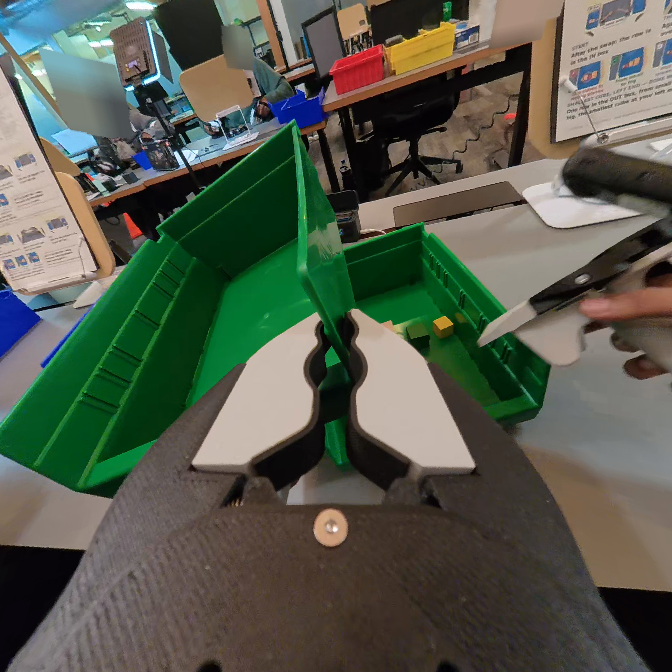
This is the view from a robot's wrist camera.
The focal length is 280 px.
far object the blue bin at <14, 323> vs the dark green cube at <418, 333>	blue bin
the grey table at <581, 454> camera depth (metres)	0.27
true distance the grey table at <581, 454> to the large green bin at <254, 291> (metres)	0.37
